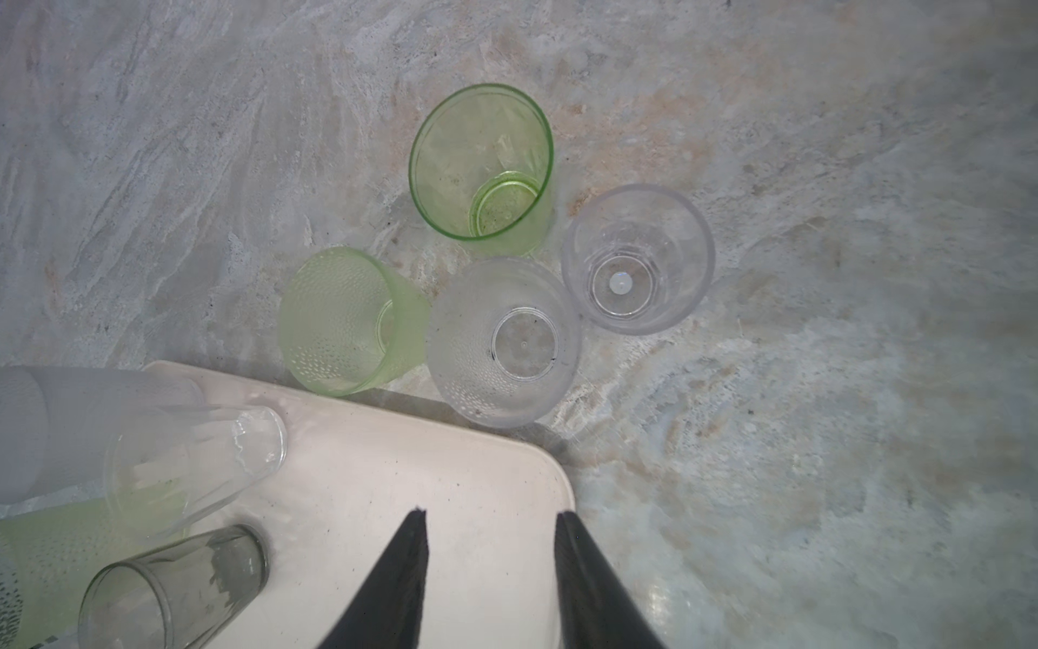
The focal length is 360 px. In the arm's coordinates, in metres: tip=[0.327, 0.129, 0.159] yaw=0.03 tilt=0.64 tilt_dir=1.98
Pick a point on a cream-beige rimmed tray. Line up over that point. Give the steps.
Cream-beige rimmed tray: at (373, 463)
Going straight down, the gripper lands at: (548, 434)
Gap right in the picture ≈ -0.126 m
Gap up in the picture ≈ -0.023 m
Picture right, in the arm's axes = (cos(yaw), sin(yaw)) = (cos(0.03), sin(0.03)) = (1.000, 0.030)
Picture up, in the arm's axes = (-sin(yaw), cos(yaw)) = (-0.030, 1.000)
Move = gap right × picture right + gap up × picture up = -0.126 × (1.000, 0.030) + (-0.023) × (-0.030, 1.000) = (-0.125, -0.027) m
Target = tip + move = (0.327, 0.129) + (-0.125, -0.027) = (0.202, 0.102) m
Length of the move = √((-0.125)² + (-0.027)²) = 0.128 m
Lined up already (within 0.02 m)? 0.128 ≥ 0.02, so no
